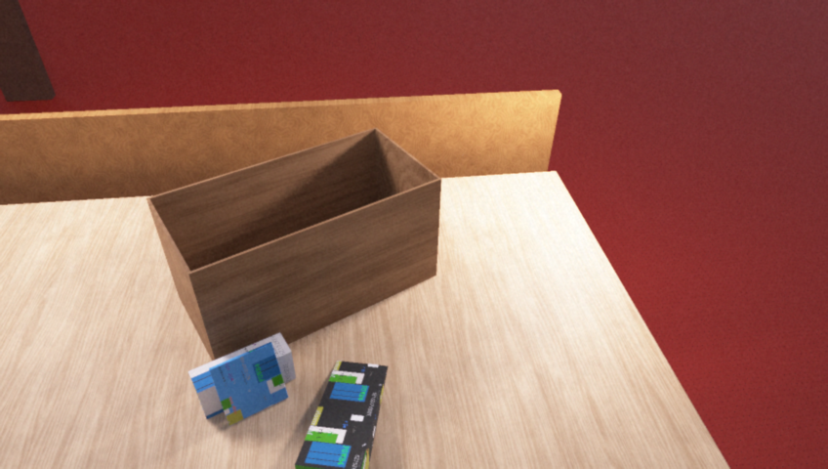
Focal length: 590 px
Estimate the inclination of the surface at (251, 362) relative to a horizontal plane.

70°.

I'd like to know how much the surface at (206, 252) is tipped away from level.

90°.

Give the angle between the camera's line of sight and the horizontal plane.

39°.

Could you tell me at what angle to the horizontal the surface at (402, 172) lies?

90°.

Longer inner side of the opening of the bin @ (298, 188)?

32.9 cm.

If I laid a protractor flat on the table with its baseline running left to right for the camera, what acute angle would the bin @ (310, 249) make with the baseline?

34°.

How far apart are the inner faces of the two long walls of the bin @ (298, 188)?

16.0 cm.

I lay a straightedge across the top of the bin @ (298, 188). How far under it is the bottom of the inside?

17.0 cm.

